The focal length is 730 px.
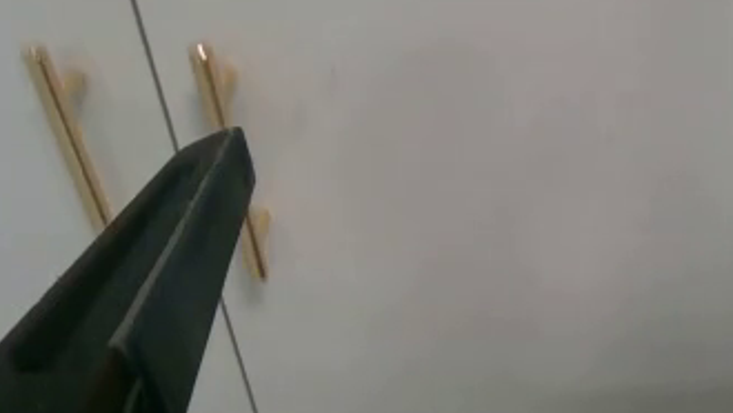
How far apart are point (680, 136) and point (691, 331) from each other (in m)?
0.160

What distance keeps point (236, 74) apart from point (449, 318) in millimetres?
210

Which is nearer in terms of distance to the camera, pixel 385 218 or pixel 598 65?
pixel 598 65

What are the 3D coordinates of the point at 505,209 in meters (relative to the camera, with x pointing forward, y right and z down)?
(0.415, 0.081, 0.002)

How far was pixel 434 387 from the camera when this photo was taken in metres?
0.522

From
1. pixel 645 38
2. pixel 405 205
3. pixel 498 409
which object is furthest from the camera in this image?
pixel 498 409

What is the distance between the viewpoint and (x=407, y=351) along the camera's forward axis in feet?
1.643

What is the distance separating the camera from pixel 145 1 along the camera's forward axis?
0.356 meters

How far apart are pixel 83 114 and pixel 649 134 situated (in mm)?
302

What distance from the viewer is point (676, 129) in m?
0.370

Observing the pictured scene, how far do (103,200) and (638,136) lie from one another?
0.299 m

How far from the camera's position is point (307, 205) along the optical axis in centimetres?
42.7

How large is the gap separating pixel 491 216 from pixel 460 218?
0.060ft

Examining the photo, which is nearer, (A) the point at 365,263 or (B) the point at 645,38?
(B) the point at 645,38

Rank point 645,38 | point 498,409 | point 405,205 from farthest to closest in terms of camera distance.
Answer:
point 498,409, point 405,205, point 645,38

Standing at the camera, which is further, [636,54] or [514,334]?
[514,334]

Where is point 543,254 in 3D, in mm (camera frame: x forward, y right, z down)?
(434, 108, 29)

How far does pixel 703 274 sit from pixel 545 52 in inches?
7.40

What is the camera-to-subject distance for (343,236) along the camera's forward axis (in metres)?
0.441

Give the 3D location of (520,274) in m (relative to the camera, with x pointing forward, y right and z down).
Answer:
(0.445, 0.097, 0.042)

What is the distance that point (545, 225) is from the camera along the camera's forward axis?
419 millimetres

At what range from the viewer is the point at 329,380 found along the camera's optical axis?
52.7 cm

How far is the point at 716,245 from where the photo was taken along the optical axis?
415 millimetres
